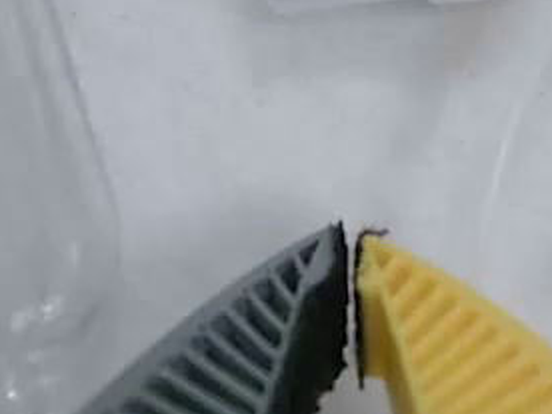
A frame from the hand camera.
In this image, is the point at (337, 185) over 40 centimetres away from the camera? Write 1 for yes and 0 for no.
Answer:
0
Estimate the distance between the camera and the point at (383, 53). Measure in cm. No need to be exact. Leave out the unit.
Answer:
14
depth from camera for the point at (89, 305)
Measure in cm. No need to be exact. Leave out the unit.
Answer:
16
